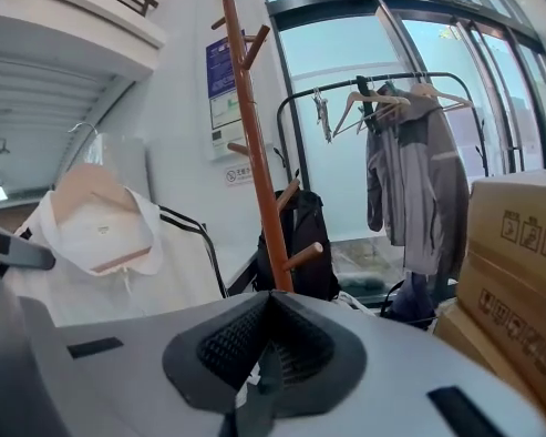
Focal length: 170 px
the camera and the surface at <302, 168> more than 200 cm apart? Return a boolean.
False
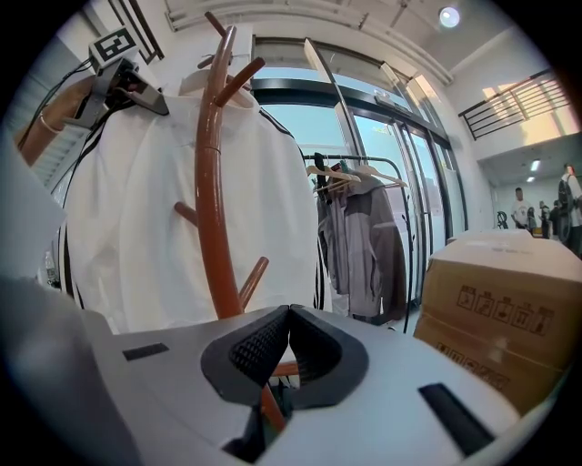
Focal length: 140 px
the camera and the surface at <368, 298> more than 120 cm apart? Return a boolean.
False
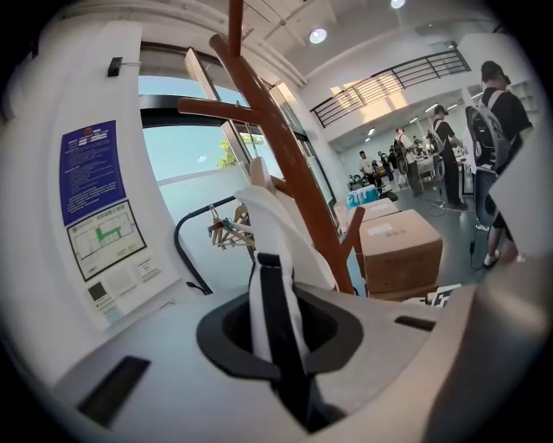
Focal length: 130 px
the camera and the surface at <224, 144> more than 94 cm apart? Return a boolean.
True
